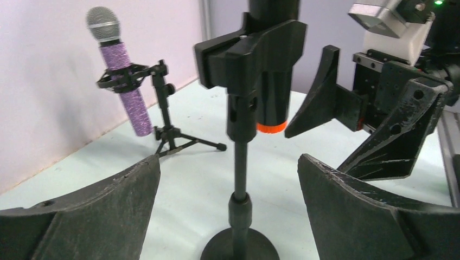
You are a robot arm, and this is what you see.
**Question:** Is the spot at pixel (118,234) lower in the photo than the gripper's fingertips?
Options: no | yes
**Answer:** yes

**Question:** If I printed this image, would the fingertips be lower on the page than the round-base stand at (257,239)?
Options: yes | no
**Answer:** no

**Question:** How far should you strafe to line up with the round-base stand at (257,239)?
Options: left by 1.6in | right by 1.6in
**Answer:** right by 1.6in

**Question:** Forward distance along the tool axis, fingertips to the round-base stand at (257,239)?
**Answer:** 0.5in

